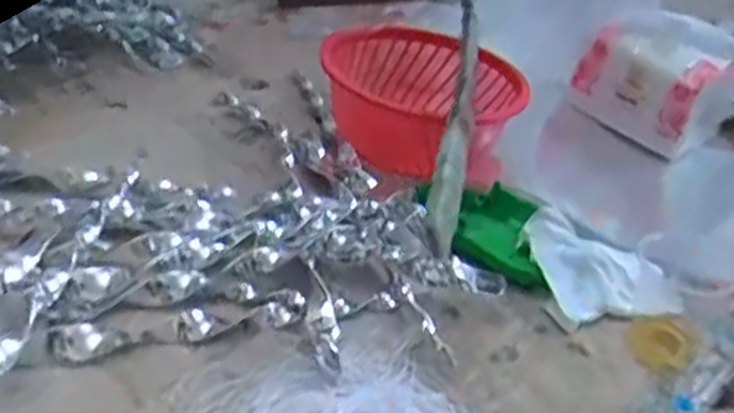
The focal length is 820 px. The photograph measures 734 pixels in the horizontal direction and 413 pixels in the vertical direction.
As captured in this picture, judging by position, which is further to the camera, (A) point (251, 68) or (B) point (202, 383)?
(A) point (251, 68)

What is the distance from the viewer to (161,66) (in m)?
0.84

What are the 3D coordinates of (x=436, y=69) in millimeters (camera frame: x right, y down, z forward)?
(68, -133, 800)

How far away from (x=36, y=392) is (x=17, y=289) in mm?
82

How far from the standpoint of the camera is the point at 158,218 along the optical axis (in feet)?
2.03

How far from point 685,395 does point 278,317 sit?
0.915 feet

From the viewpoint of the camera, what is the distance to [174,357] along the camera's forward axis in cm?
52.3

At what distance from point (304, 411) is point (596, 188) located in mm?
484

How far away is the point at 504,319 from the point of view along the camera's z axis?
1.936 feet

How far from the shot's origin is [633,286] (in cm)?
61.0

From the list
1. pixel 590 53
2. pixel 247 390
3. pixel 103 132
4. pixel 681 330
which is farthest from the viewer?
pixel 590 53

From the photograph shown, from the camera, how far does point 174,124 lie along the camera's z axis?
75.9cm

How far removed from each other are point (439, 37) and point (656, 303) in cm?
32.7

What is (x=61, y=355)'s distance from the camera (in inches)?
19.95

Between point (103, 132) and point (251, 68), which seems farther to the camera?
point (251, 68)

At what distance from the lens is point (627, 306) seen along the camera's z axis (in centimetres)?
60.8

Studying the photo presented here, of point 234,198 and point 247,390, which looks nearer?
point 247,390

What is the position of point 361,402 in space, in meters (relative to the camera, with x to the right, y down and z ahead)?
(-0.003, 0.121, 0.506)

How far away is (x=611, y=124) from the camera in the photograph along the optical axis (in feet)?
2.66

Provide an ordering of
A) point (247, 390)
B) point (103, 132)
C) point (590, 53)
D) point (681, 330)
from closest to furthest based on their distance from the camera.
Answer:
point (247, 390) < point (681, 330) < point (103, 132) < point (590, 53)

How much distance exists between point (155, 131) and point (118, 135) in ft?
0.11

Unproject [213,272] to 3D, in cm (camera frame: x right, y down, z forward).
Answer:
(-10.6, 4.6, 56.8)

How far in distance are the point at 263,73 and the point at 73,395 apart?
0.45 metres
